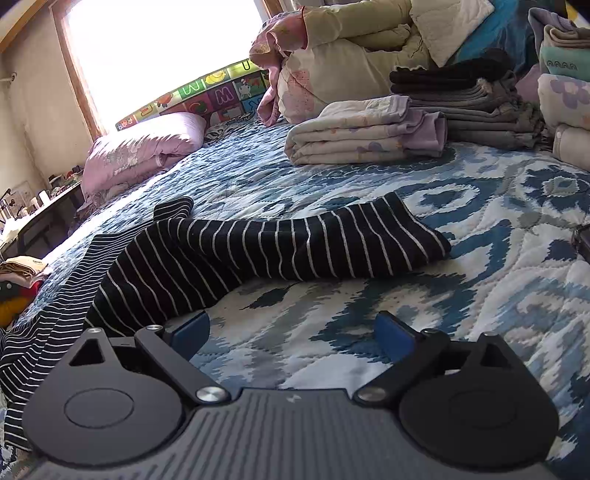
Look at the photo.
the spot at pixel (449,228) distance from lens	181 mm
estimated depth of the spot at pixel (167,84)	1442 mm
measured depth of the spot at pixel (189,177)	694 mm
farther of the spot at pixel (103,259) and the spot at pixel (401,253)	the spot at pixel (103,259)
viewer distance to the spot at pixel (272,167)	462 mm
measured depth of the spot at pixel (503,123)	256 mm
